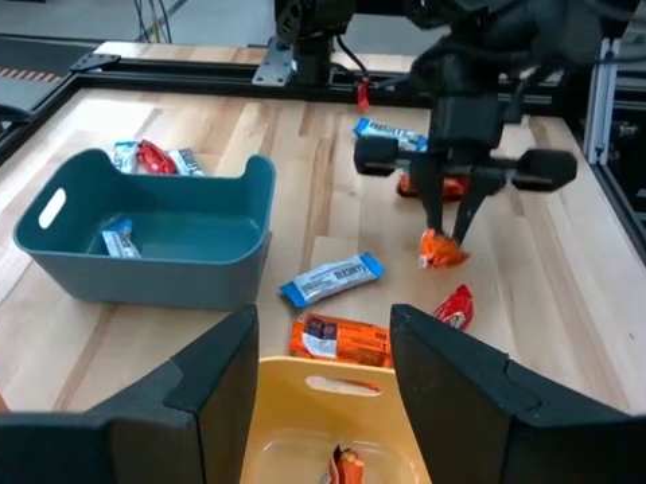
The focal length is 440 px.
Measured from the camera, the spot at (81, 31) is 116.3 in away.
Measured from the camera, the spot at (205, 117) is 23.8 in away.
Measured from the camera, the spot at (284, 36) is 23.8 in away.
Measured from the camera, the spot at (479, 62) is 14.9 in away.
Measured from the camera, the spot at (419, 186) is 16.0 in away.
